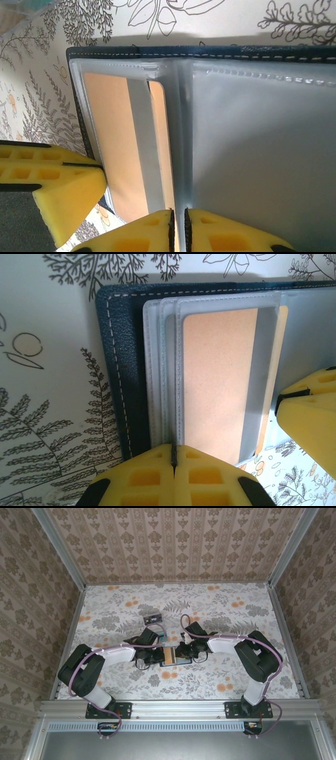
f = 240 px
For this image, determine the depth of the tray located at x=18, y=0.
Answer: 13.1 centimeters
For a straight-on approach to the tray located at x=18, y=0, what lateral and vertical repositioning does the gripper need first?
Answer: 9.0 centimeters to the left and 8.2 centimeters up
